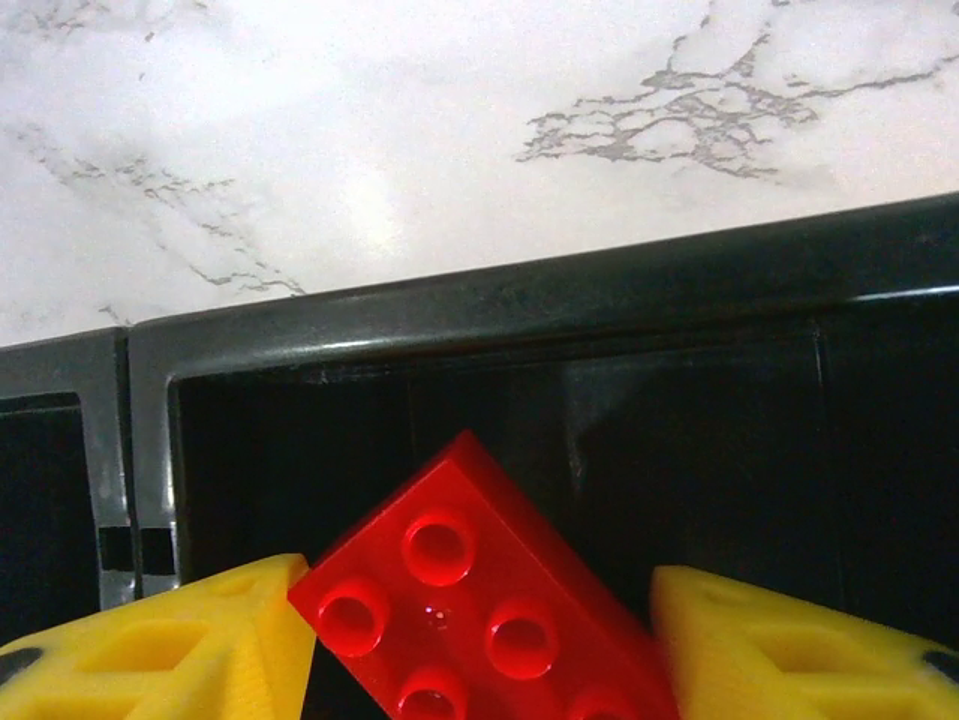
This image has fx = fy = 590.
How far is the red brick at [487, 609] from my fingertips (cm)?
About 1.6 cm from the red brick at [487, 609].
